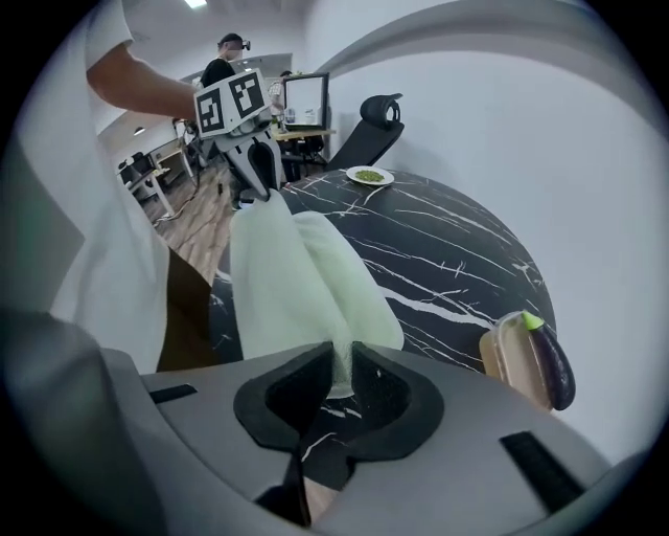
Of point (422, 263) and point (367, 283), the one farther from the camera is point (422, 263).
For point (217, 207) versus point (330, 194), the deeper object is point (217, 207).
From the viewpoint of this photo, point (452, 322) is 194 millimetres away.
Measured in 3D, the distance from point (330, 194) to point (422, 263) is 283 millimetres.
Measured from the camera, the closer of point (270, 174) and point (342, 208) is point (270, 174).
